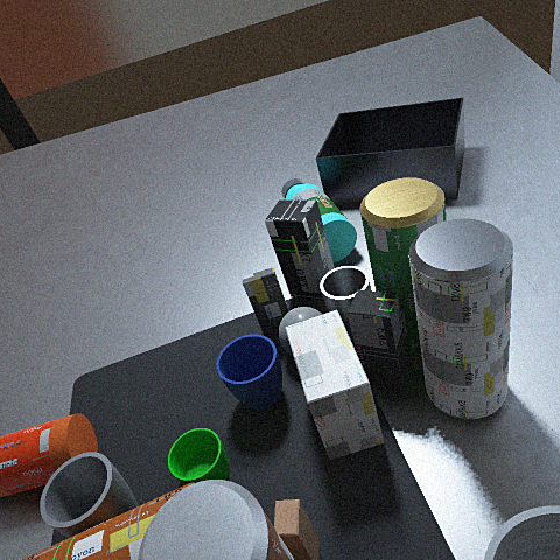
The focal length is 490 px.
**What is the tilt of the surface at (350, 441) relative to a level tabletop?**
90 deg

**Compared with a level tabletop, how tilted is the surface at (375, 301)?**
0 deg

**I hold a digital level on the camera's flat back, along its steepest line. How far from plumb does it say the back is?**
39 deg

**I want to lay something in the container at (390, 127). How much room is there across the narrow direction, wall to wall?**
104 millimeters

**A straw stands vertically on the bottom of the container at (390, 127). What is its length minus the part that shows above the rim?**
60 millimeters

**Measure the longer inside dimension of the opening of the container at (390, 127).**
139 millimeters

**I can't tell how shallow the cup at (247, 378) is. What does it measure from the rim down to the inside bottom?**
43 millimeters

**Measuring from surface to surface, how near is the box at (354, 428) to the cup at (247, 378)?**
12 millimeters

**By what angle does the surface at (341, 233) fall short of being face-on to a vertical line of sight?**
90 deg

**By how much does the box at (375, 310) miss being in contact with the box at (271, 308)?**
79 millimeters

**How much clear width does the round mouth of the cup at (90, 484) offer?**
43 millimeters

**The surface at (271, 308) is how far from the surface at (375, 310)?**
119 millimeters

